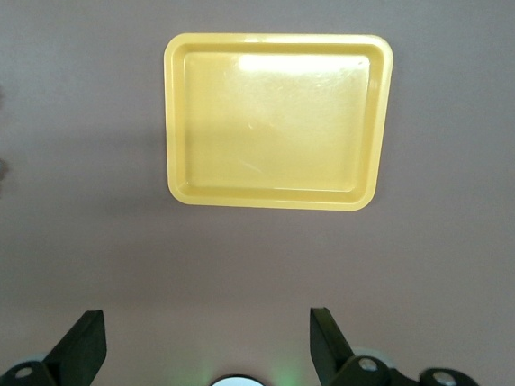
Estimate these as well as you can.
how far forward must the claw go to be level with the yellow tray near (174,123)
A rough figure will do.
0.40 meters
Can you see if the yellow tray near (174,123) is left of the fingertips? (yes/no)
yes
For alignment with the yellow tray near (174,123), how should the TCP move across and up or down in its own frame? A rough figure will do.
left 0.07 meters, up 0.12 meters
